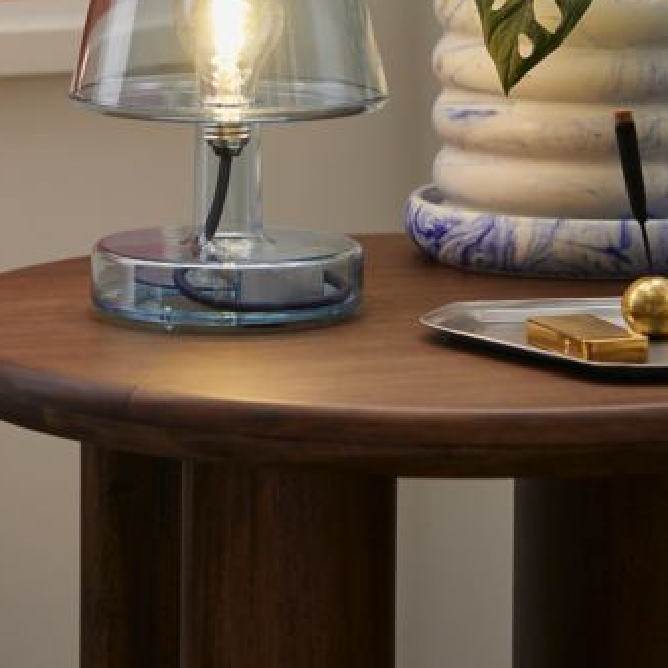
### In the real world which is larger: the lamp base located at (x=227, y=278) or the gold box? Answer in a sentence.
The lamp base is larger.

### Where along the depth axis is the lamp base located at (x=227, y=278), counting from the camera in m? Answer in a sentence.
The depth is 1.72m.

